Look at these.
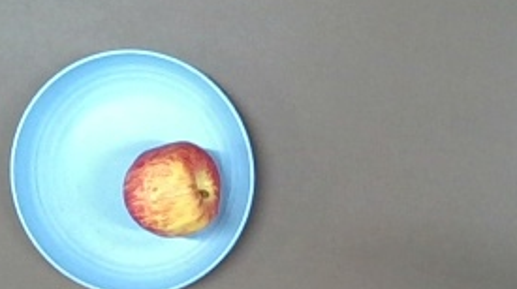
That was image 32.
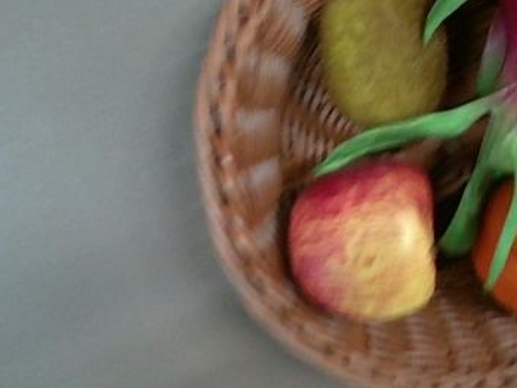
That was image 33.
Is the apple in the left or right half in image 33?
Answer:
right
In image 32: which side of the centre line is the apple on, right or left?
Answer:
left
